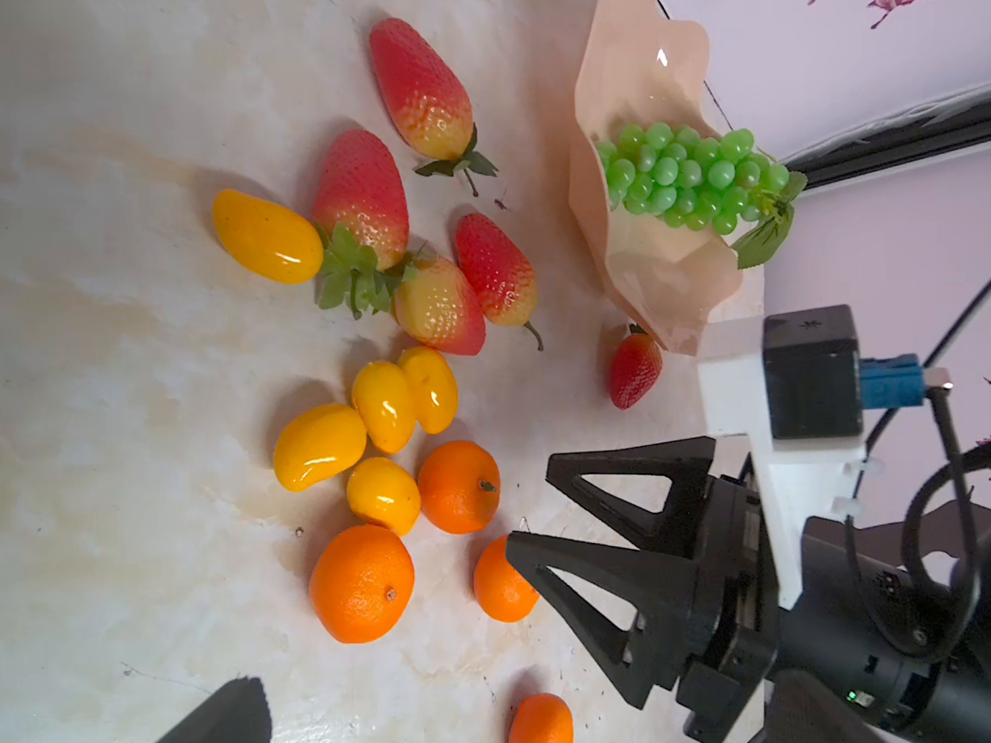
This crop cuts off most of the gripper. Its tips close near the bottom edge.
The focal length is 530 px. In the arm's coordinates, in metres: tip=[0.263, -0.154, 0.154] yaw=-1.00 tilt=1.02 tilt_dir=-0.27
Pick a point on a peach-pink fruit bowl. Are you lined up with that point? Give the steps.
Peach-pink fruit bowl: pixel (639, 77)
Where the gripper would land if lowered vertically: (197, 604)
Error right in the image ≈ 0.274 m
Error up in the image ≈ 0.329 m
Image right, in the arm's axes = (cos(yaw), sin(yaw)) = (cos(-1.00), sin(-1.00)) = (0.540, -0.841)
Image up, in the arm's axes = (-sin(yaw), cos(yaw)) = (0.841, 0.540)
Move = error right × image right + error up × image up = 0.274 × (0.540, -0.841) + 0.329 × (0.841, 0.540) = (0.425, -0.053) m
Target = tip + move = (0.263, -0.154) + (0.425, -0.053) = (0.688, -0.207) m
Length of the move = √(0.425² + (-0.053)²) = 0.428 m
Lined up (within 0.02 m)? 0.428 ≥ 0.02, so no
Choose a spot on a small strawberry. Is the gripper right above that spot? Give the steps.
Small strawberry: pixel (634, 369)
Where the gripper would land if lowered vertically: (197, 604)
Error right in the image ≈ 0.277 m
Error up in the image ≈ 0.117 m
Image right, in the arm's axes = (cos(yaw), sin(yaw)) = (cos(-1.00), sin(-1.00)) = (0.540, -0.841)
Image up, in the arm's axes = (-sin(yaw), cos(yaw)) = (0.841, 0.540)
Move = error right × image right + error up × image up = 0.277 × (0.540, -0.841) + 0.117 × (0.841, 0.540) = (0.248, -0.170) m
Target = tip + move = (0.263, -0.154) + (0.248, -0.170) = (0.511, -0.324) m
Length of the move = √(0.248² + (-0.170)²) = 0.301 m
Lined up (within 0.02 m)? 0.301 ≥ 0.02, so no
